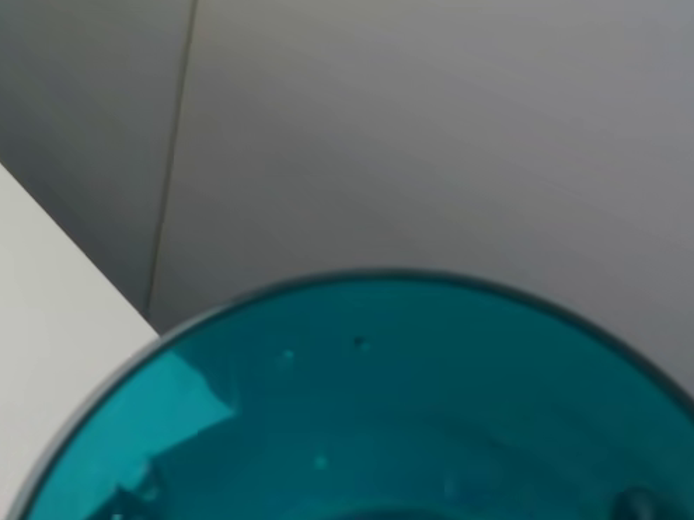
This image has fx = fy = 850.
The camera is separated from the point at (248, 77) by 0.392 m.
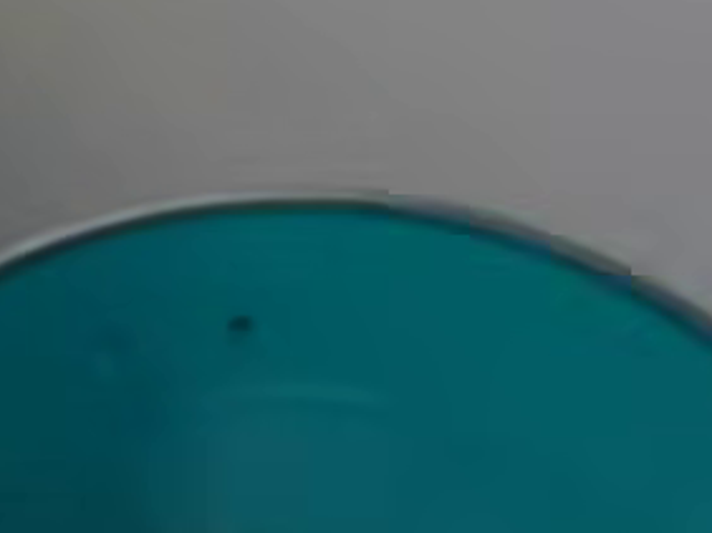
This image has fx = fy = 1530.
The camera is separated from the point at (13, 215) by 0.364 m.
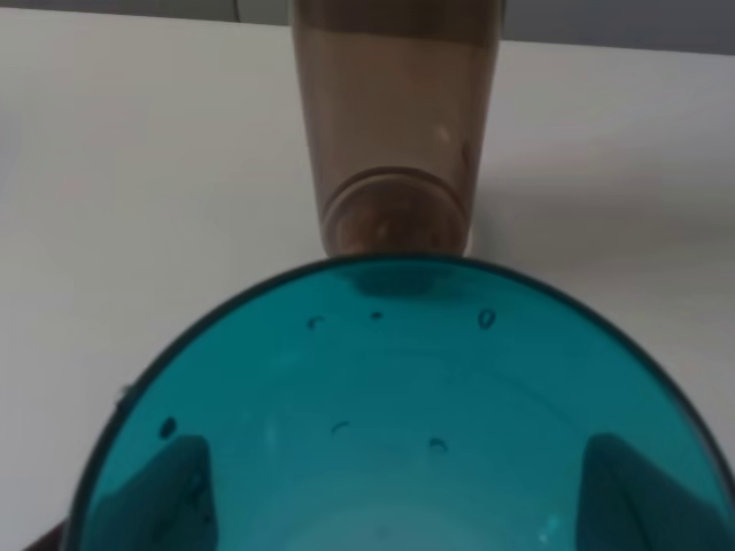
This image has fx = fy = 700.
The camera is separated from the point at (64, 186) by 0.331 m.
